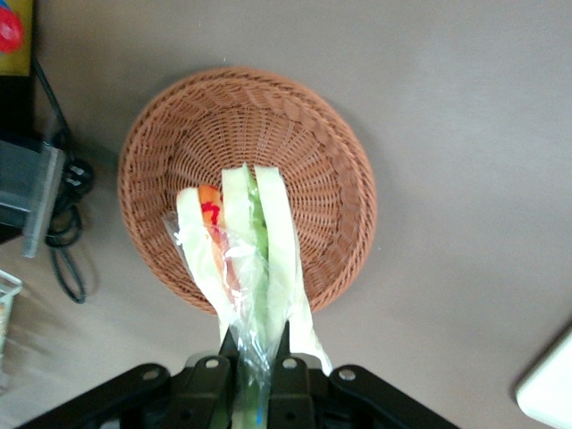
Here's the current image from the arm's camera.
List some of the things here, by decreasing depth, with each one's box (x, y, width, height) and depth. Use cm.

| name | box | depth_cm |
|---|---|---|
| black power cable | [32, 55, 62, 249] | 48.7 |
| white plastic object | [516, 326, 56, 103] | 44.7 |
| brown wicker basket | [119, 67, 257, 246] | 39.6 |

